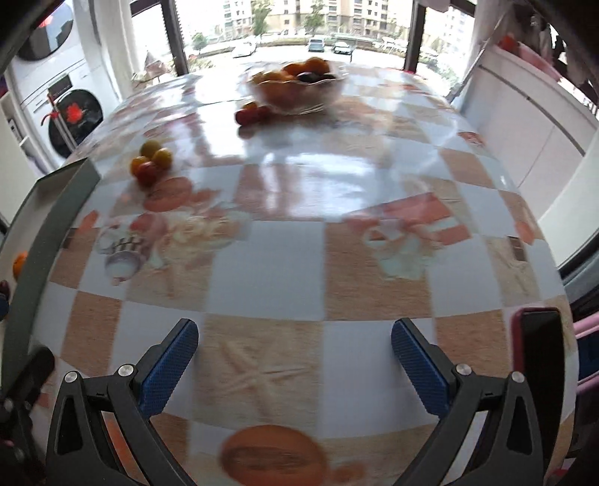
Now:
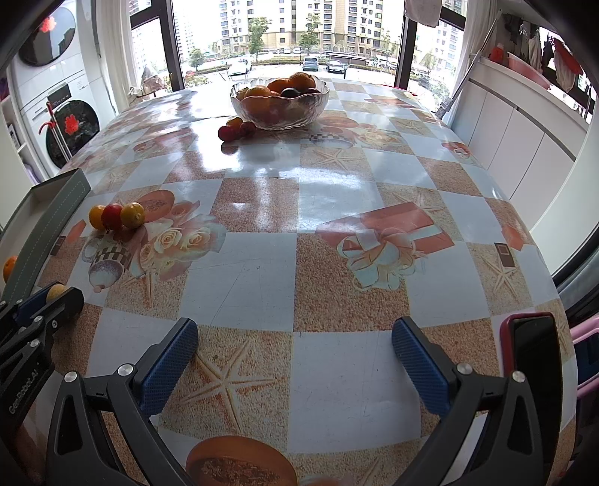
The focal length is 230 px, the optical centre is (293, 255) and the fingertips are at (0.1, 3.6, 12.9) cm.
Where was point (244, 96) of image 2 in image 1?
[260, 81]
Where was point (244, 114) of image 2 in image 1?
[260, 98]
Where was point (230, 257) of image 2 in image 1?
[257, 246]
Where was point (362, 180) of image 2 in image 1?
[383, 169]
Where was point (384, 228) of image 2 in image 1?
[406, 219]
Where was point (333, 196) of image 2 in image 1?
[356, 184]
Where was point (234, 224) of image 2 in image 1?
[258, 212]
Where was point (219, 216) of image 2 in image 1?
[242, 203]
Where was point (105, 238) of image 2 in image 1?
[121, 228]
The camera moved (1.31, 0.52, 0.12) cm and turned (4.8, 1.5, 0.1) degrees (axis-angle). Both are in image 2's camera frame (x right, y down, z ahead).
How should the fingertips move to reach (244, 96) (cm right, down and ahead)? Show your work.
In image 1: (260, 81)
Lens distortion: too large to triangulate
Depth ≈ 21.4 cm
Right of the camera ≈ -5.7 cm
Down from the camera ≈ -18.3 cm
Offset = (right, down, depth) − fingertips = (-5.7, -18.3, 21.4) − (0.1, 3.6, 12.9) = (-5.8, -21.9, 8.5) cm
Would the fingertips close on that exact spot? no
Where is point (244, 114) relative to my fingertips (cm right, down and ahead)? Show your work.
In image 1: (260, 98)
Lens distortion: too large to triangulate
Depth ≈ 22.9 cm
Right of the camera ≈ -5.8 cm
Down from the camera ≈ -16.6 cm
Offset = (right, down, depth) − fingertips = (-5.8, -16.6, 22.9) − (0.1, 3.6, 12.9) = (-5.9, -20.2, 10.0) cm
Would the fingertips close on that exact spot? no
